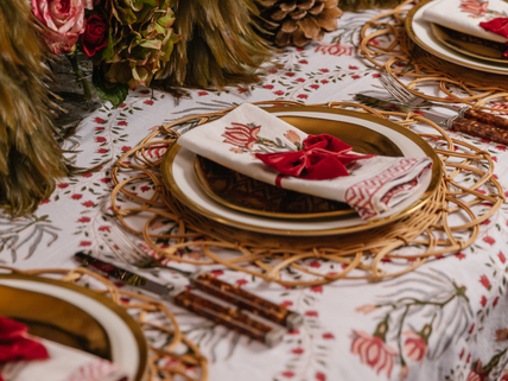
spatial distance the flower arrangement at (101, 1) to the white linen napkin at (280, 137): 27.0 cm.
foreground pick, the flower arrangement at (101, 1) vs the wicker charger at (293, 252): The wicker charger.
the white linen napkin at (280, 137) depth: 118.8 cm.
closest between the point at (341, 86) and the point at (433, 239): The point at (433, 239).
viewer distance to the point at (433, 81): 141.2 cm.
the point at (105, 311) camera depth: 95.1 cm.
